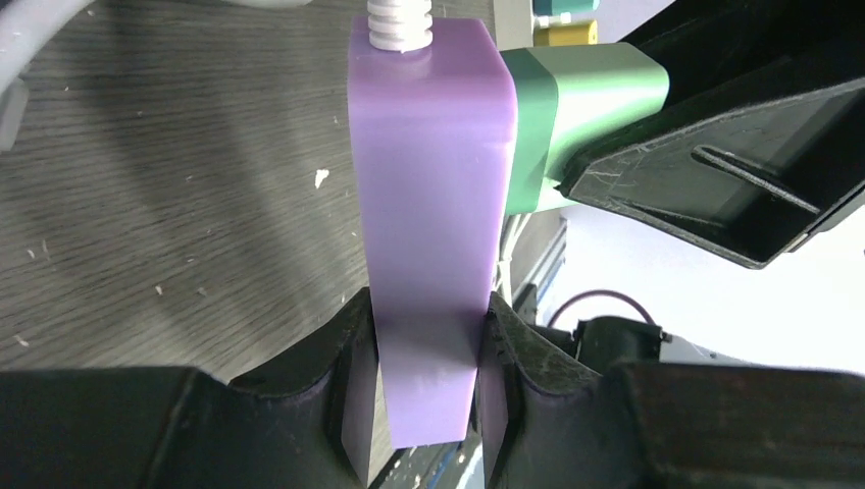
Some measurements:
Query: If this photo were rotated 180 degrees, which side would the green plug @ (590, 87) be on, left or right?
Result: left
Query: Poking the purple rectangular socket bar so it drifts away from the green plug: left or right side, as the camera sees it?
Result: right
